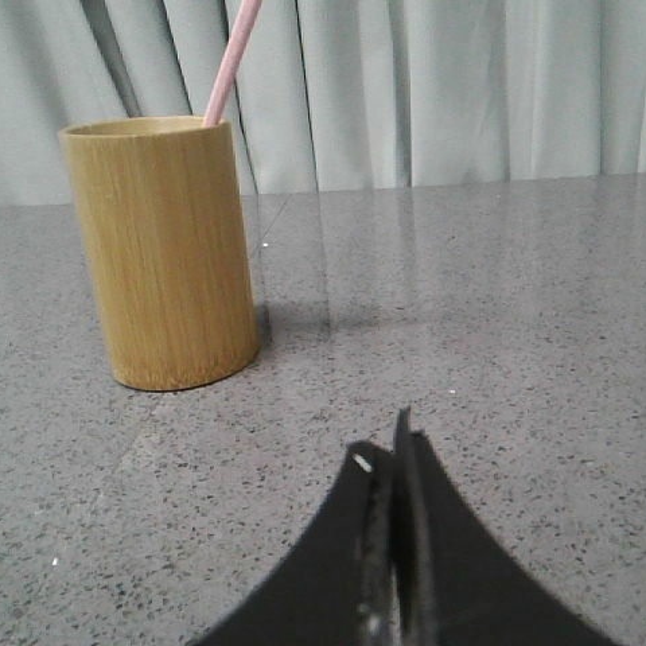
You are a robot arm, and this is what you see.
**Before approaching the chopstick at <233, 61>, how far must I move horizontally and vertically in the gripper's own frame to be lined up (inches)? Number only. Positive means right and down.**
[-2.8, -2.7]

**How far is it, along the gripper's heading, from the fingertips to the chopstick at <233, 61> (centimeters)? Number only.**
23.4

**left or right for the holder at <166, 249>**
left

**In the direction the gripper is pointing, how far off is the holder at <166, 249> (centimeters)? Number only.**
20.8

